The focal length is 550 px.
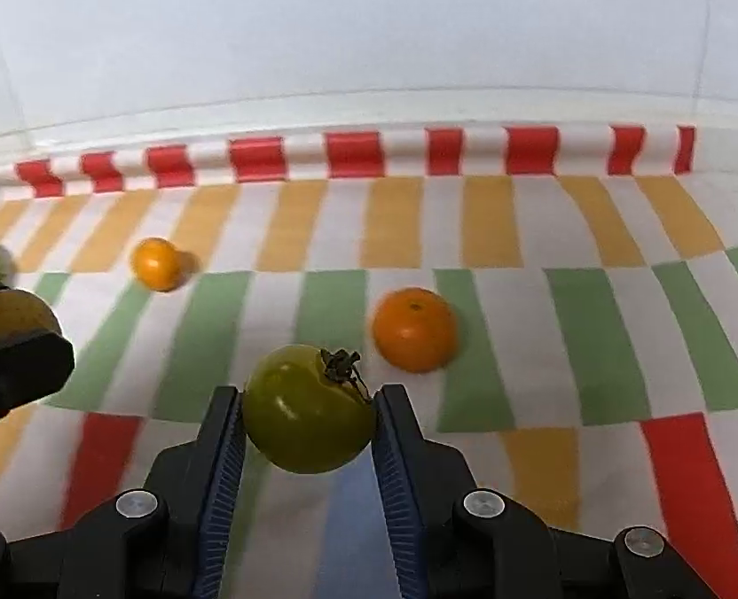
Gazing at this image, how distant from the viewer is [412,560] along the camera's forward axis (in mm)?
77

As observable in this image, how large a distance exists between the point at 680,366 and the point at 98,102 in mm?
456

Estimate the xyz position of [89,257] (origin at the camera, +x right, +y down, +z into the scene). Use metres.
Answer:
(-0.199, -0.028, 0.354)

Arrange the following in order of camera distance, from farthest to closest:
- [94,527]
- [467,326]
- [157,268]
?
[157,268]
[467,326]
[94,527]

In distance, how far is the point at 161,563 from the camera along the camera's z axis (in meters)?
0.070

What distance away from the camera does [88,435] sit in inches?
9.59

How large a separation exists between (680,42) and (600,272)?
0.207 meters

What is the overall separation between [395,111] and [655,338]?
0.798 ft

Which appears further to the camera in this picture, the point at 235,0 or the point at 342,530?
the point at 235,0

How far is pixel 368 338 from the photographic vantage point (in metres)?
0.288

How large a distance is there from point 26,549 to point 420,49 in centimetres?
37.8

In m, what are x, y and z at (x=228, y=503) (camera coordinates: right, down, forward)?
(-0.024, 0.037, 0.091)

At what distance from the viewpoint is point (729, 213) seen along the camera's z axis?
337mm

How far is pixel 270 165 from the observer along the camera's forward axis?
402mm

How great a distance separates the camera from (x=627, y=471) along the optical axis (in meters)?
0.217

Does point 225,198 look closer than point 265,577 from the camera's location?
No

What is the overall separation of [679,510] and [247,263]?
0.281m

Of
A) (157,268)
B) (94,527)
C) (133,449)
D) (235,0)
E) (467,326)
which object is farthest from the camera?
(235,0)

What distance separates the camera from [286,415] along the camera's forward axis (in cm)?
10.8

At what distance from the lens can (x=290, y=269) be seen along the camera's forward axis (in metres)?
0.333

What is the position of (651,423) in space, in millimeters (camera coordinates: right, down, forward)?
(136, 61, 233)

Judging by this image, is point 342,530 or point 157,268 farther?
point 157,268

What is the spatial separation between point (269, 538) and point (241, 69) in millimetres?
322
